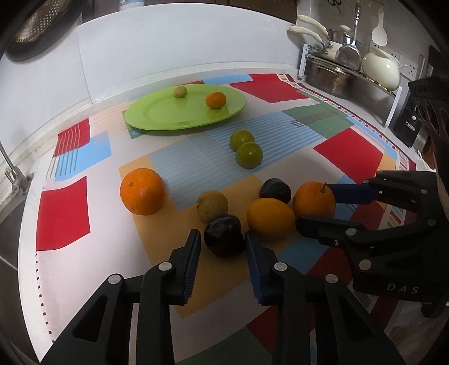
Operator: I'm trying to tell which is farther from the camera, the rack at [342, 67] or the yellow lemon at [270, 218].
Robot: The rack is more distant.
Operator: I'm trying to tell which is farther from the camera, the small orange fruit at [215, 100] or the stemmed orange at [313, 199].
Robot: The small orange fruit is more distant.
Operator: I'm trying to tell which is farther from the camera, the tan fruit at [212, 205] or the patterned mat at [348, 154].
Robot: The patterned mat is more distant.
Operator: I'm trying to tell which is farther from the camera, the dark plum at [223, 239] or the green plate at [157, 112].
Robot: The green plate is more distant.
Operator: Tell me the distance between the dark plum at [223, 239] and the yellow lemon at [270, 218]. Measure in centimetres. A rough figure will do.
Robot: approx 4 cm
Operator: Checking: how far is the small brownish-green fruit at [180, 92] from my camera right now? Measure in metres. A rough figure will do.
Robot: Roughly 0.31 m.
